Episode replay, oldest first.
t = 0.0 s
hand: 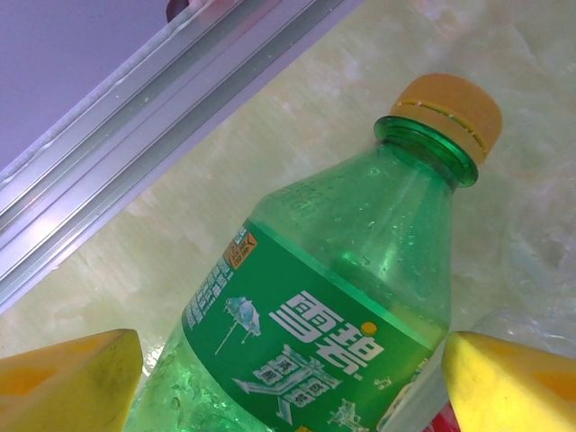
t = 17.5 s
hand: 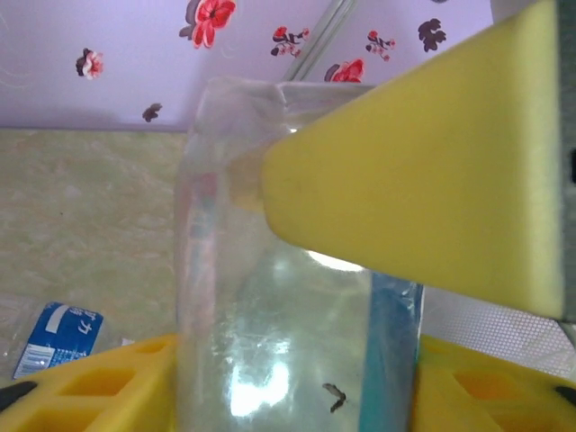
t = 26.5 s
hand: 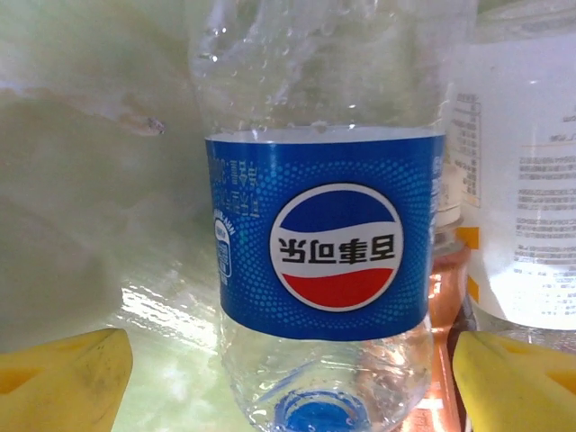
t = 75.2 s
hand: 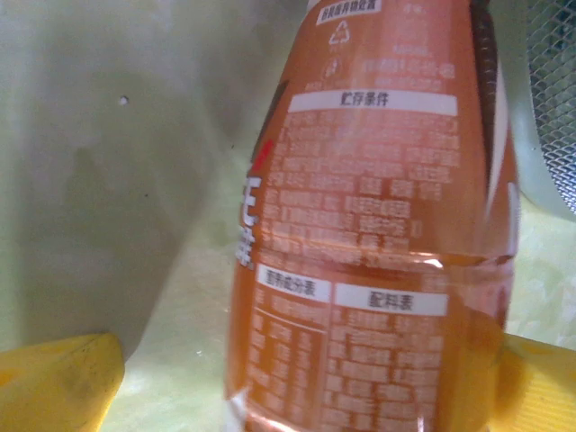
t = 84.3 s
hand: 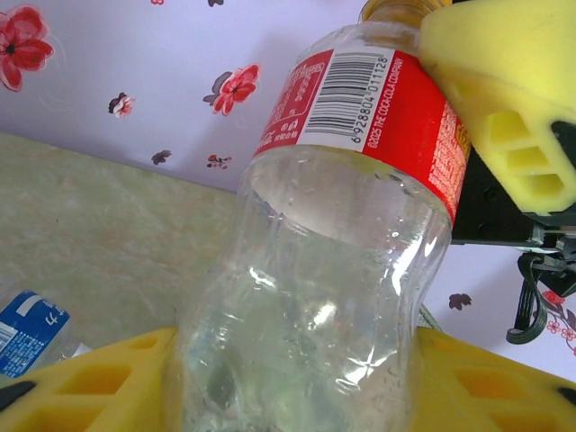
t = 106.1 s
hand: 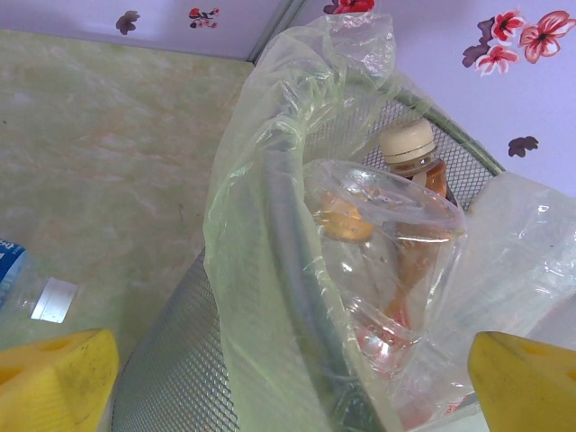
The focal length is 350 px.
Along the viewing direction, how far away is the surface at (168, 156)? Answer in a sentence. That's 47 centimetres.
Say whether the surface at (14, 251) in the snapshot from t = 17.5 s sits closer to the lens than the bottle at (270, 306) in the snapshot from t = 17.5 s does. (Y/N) N
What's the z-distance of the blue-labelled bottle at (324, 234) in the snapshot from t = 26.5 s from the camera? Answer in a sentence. It's about 7 centimetres away.
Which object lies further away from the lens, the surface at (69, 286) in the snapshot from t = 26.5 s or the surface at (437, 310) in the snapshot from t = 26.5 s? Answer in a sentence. The surface at (437, 310) in the snapshot from t = 26.5 s lies farther out.
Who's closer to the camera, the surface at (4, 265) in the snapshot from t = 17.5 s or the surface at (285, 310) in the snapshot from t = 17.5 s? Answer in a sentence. That's the surface at (285, 310) in the snapshot from t = 17.5 s.
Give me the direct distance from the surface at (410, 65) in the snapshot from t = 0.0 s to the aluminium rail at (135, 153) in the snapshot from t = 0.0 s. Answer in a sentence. I get 12 centimetres.
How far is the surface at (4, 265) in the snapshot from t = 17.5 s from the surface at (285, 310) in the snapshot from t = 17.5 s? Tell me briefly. Best guess: 39 centimetres.
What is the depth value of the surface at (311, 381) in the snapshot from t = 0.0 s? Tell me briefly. Around 8 centimetres.
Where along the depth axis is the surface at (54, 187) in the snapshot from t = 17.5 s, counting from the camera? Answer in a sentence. It's about 44 centimetres away.
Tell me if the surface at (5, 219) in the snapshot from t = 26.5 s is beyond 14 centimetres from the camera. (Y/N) N
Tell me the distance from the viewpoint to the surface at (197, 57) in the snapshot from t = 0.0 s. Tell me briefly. Maybe 17 centimetres.
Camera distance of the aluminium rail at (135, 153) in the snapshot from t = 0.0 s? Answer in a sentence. It's 15 centimetres away.
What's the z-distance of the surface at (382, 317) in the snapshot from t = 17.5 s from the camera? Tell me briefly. About 7 centimetres from the camera.
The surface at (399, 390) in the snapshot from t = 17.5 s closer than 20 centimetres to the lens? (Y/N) Y
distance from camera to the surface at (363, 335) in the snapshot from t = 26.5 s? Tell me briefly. Close to 7 centimetres.
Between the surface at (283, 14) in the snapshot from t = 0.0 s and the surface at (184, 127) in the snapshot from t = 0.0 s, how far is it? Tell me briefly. 7 centimetres
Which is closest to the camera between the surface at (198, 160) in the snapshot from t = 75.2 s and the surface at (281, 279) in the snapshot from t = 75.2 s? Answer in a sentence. The surface at (281, 279) in the snapshot from t = 75.2 s is the nearer one.
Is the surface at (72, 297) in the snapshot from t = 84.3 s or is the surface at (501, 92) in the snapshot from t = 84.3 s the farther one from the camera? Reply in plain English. Probably the surface at (72, 297) in the snapshot from t = 84.3 s.
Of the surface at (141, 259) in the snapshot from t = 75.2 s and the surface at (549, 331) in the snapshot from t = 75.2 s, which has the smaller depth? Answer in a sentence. The nearer one is the surface at (141, 259) in the snapshot from t = 75.2 s.
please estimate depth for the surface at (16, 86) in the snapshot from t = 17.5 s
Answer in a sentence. It's about 45 centimetres away.
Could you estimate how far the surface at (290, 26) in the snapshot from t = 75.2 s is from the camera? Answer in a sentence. The surface at (290, 26) in the snapshot from t = 75.2 s sits about 9 centimetres away.
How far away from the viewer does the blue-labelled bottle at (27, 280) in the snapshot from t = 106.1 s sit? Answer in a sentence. It's about 29 centimetres away.
